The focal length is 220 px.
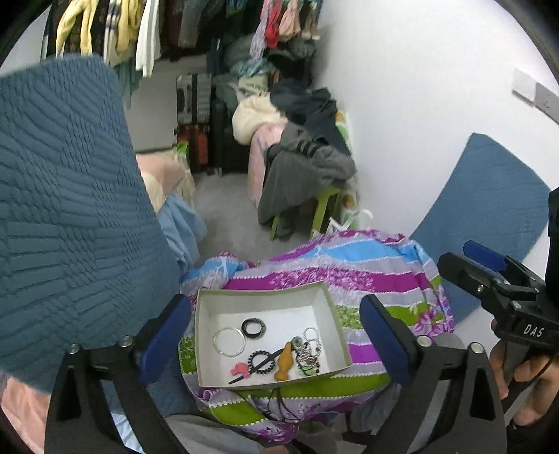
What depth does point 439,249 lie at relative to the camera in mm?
542

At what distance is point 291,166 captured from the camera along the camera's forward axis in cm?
90.5

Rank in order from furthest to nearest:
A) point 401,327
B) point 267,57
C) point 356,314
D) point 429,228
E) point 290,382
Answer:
point 267,57 → point 429,228 → point 356,314 → point 290,382 → point 401,327

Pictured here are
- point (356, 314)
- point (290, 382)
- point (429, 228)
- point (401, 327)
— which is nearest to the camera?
point (401, 327)

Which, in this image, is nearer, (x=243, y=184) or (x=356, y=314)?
(x=356, y=314)

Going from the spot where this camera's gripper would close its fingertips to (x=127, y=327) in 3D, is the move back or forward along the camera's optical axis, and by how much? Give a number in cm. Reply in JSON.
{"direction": "forward", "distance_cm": 7.6}

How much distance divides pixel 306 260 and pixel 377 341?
480mm

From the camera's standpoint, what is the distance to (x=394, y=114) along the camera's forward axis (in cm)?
69.9

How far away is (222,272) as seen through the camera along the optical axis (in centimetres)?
49.1

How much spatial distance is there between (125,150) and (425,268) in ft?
2.667

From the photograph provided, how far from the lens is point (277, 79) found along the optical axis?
126.1 centimetres

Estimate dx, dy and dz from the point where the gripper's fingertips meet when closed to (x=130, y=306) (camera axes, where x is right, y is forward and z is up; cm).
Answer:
(-19.1, 9.8, -6.1)

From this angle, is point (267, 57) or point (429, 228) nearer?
point (429, 228)

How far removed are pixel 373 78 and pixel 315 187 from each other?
0.647 metres

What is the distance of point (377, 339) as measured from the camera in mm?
89

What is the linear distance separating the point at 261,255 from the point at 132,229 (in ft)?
2.953

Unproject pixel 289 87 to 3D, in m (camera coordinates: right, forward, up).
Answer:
(0.082, 1.001, 0.825)

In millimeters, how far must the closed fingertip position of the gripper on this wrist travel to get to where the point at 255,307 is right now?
333

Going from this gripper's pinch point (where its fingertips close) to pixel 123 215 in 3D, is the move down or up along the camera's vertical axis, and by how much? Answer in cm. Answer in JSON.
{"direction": "up", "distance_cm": 6.2}

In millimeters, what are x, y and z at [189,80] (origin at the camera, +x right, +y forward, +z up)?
(-604, 1142, 1089)

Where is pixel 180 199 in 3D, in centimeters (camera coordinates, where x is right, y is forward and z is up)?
(-28.3, 59.7, 10.5)

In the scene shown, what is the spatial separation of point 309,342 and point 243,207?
44.81 inches

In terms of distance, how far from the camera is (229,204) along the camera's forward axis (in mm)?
1454

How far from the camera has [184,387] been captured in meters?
0.280

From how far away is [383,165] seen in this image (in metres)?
0.843

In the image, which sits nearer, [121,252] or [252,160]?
[121,252]

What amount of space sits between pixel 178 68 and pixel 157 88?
27.5cm
